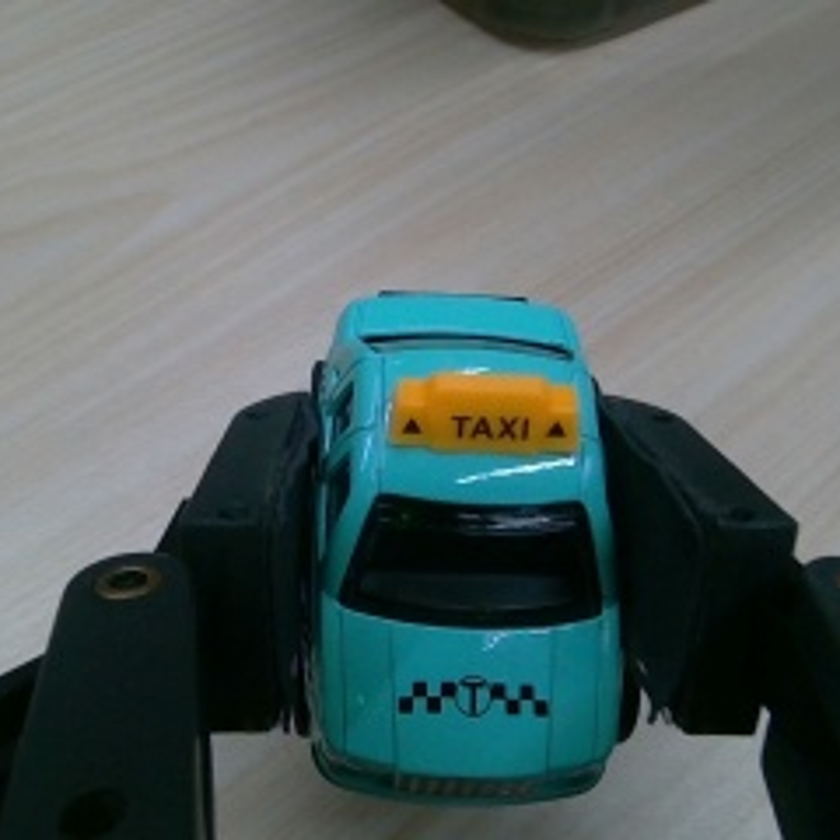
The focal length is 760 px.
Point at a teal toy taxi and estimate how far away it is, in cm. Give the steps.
Position in the image: (467, 684)
Opposite edges: (316, 549), (610, 549)
Apparent size = 610 - 316 = 294 px
Physical size ≈ 3.2 cm
Distance from the camera = focal length × physical size / apparent size = 760 × 3.2 / 294 = 8.3 cm
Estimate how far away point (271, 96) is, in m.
0.23
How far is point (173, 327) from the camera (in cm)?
17.7
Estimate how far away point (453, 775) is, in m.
0.08
